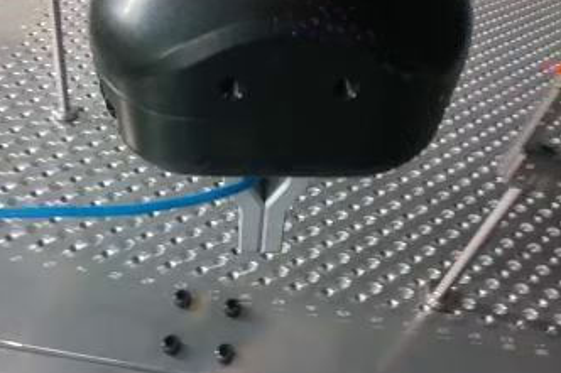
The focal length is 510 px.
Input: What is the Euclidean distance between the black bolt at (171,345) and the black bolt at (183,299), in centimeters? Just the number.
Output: 2.9
